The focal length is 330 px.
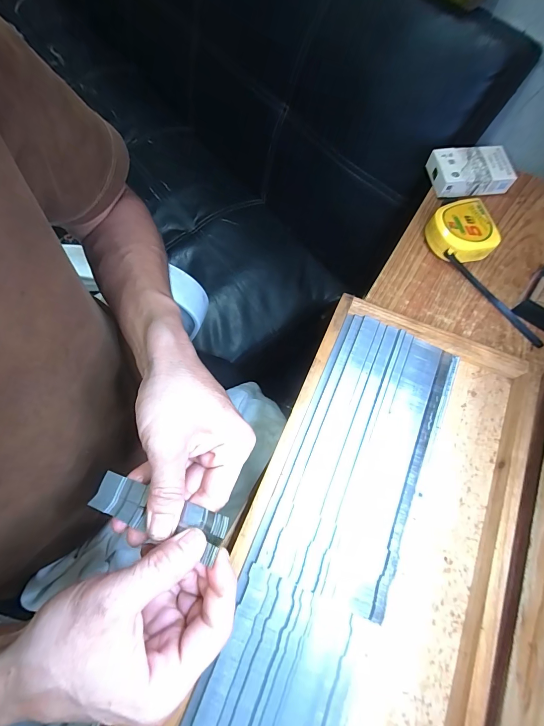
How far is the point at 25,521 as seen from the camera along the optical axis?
269 mm

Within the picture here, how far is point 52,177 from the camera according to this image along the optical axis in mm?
233

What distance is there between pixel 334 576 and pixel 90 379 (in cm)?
26.0

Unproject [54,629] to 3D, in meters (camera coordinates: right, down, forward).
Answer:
(-0.113, 0.138, 0.169)

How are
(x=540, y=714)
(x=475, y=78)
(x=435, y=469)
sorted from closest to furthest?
(x=540, y=714) < (x=435, y=469) < (x=475, y=78)

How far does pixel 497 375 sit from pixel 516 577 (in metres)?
0.173

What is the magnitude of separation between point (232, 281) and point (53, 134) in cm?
55.1

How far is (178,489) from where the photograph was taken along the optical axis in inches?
8.65

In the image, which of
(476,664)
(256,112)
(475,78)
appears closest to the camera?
(476,664)

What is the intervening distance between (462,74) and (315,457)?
24.68 inches

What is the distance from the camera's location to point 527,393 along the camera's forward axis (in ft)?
0.981

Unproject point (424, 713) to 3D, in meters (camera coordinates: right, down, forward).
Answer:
(0.110, 0.253, 0.236)

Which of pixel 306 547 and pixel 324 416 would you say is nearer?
pixel 306 547

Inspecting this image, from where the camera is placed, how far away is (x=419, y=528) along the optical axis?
27.5cm

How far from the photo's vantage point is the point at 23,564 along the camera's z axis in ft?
0.908

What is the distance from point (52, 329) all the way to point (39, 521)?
6.74 inches

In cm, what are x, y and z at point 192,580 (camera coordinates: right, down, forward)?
(-5.4, 14.8, 22.2)

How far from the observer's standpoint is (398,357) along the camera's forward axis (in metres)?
0.322

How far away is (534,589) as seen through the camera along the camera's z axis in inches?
9.02

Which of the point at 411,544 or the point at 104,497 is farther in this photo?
the point at 411,544

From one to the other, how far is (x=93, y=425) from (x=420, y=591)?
0.307 m

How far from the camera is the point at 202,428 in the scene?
0.742 feet

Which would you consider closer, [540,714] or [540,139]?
[540,714]
